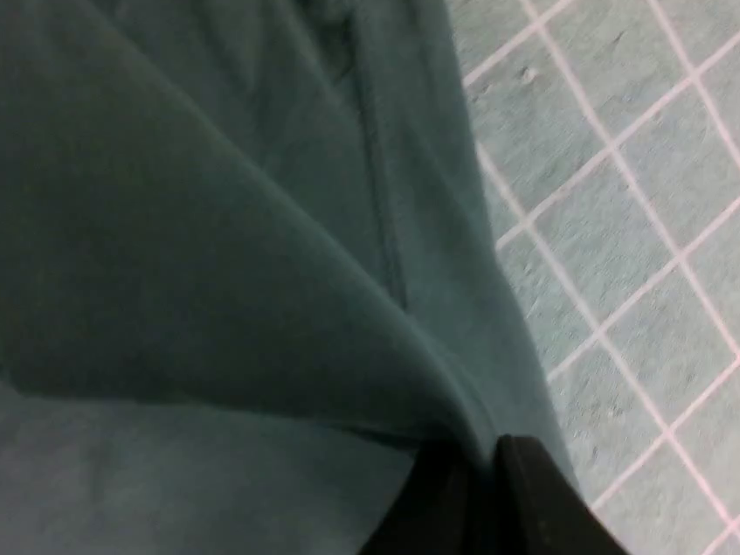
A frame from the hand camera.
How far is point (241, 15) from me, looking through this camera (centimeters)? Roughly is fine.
22 cm

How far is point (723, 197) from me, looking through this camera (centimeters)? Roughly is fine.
27 cm

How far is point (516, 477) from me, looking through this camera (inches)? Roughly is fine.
4 in

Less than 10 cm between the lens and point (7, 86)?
no

